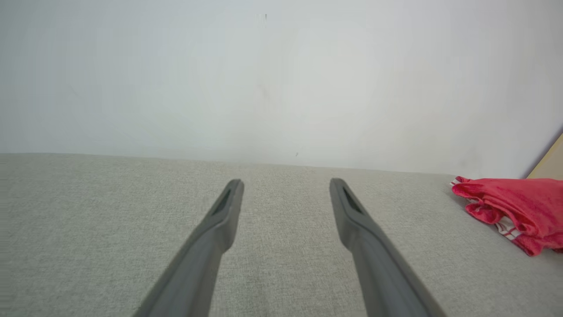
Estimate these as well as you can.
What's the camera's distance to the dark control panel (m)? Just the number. not in view
Tell me how far into the scene the garment sits, measured from the camera. Give it in m. Just the number. 0.312
